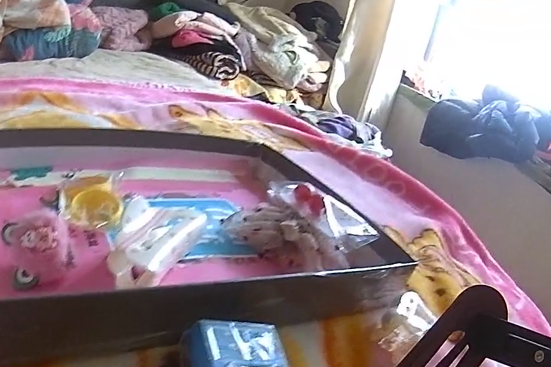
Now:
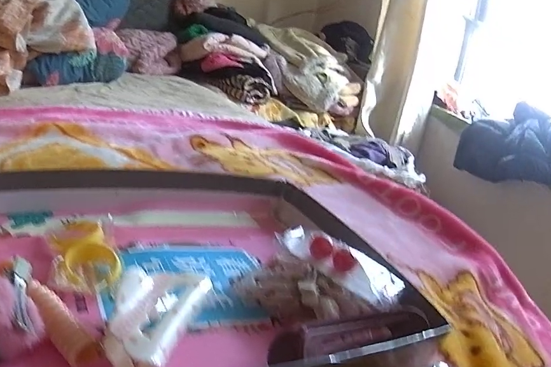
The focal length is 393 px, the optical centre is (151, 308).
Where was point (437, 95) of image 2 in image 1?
[405, 74]
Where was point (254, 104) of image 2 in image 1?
[224, 80]
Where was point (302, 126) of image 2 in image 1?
[271, 101]
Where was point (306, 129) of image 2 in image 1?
[275, 104]
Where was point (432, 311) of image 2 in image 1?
[400, 252]
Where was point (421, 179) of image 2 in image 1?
[387, 153]
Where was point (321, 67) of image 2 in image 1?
[291, 45]
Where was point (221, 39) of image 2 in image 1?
[192, 16]
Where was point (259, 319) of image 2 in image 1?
[248, 254]
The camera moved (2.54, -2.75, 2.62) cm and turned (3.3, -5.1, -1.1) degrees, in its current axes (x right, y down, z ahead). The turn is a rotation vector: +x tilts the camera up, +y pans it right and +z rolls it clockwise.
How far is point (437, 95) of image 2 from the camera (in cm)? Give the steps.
Same point in image 1: (405, 74)
Lens distortion: too large to triangulate
Depth by eye ≈ 130.6 cm
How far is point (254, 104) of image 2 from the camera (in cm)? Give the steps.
Same point in image 1: (224, 80)
Lens distortion: too large to triangulate
Depth by eye ≈ 144.1 cm
